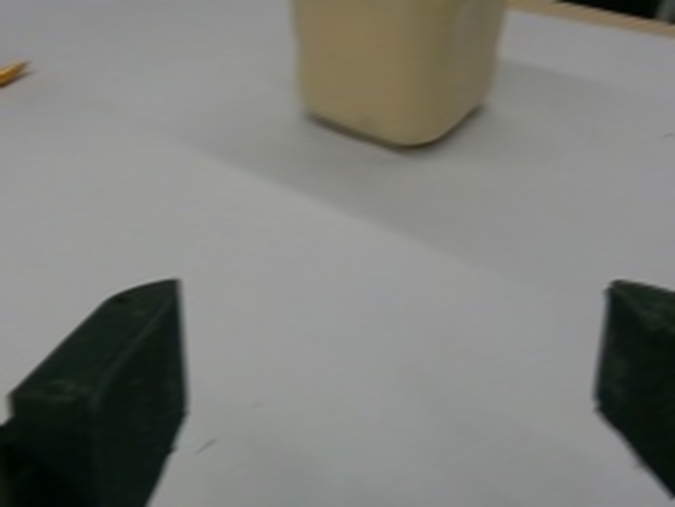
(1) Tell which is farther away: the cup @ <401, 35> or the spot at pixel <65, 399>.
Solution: cup @ <401, 35>
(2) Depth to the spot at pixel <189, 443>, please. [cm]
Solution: 17.2
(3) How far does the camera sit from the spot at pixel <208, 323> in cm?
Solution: 20.9
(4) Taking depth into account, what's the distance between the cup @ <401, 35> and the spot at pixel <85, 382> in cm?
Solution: 21.9
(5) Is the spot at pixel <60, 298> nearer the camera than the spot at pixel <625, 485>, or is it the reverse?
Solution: spot at pixel <625, 485>
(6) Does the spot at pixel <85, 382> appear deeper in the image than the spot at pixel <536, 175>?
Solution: No.
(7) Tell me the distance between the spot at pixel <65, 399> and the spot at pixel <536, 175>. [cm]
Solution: 24.9
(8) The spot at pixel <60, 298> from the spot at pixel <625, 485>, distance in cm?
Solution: 19.3
